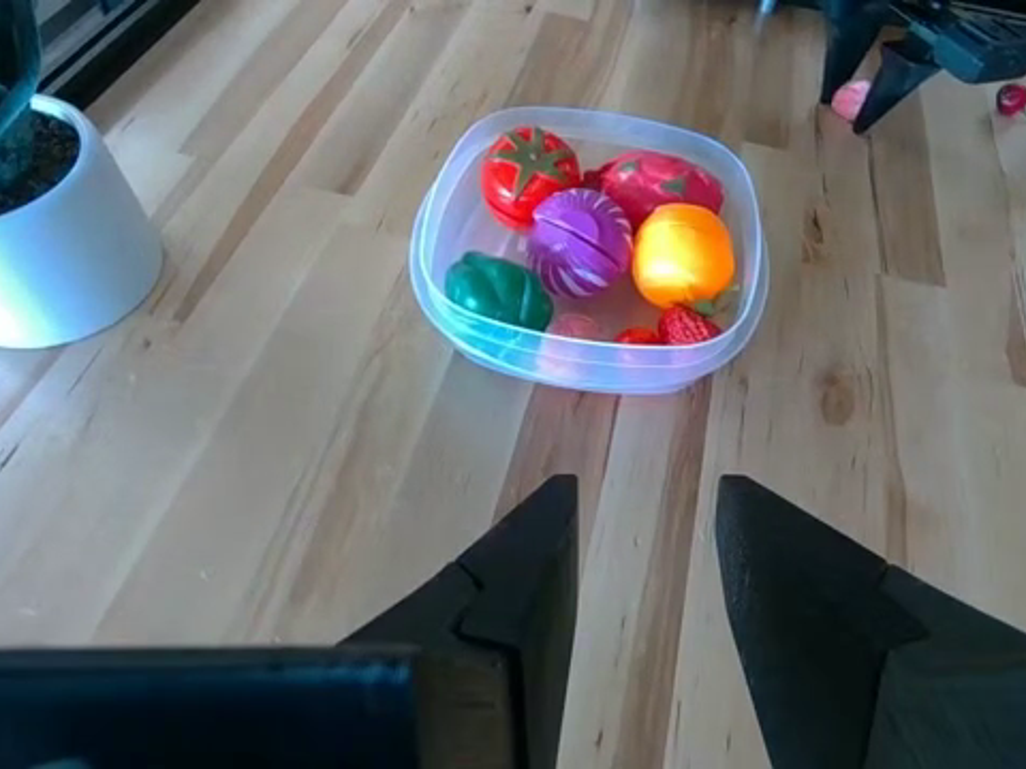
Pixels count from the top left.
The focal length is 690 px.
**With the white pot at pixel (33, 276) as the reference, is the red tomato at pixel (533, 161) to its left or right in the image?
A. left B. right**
B. right

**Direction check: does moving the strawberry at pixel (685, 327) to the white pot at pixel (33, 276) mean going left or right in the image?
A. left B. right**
A. left

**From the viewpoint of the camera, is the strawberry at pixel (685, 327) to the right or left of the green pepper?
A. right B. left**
A. right

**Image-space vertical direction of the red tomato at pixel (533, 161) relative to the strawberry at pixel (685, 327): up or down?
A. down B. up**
B. up

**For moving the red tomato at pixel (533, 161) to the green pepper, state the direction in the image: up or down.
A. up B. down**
B. down

